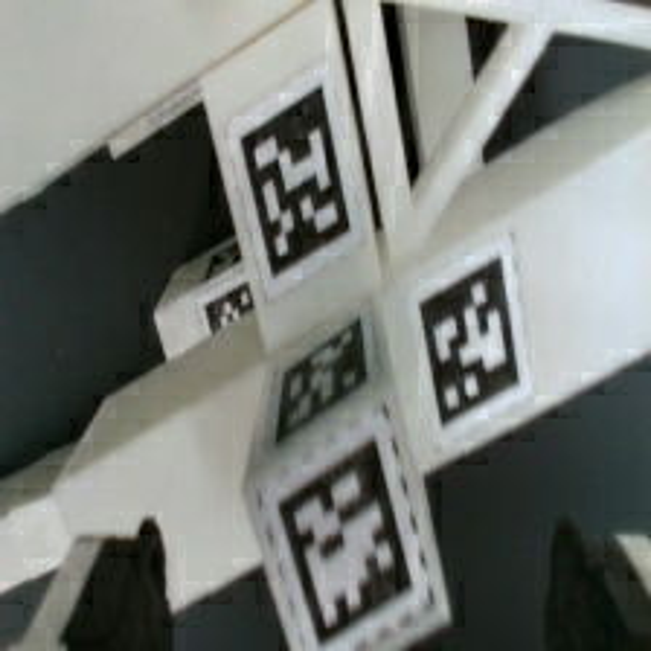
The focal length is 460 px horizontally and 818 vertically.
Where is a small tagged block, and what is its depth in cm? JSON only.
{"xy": [335, 492], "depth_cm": 8.7}
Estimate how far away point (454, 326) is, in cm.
11.6
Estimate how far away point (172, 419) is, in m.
0.118
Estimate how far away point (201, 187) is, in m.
0.208
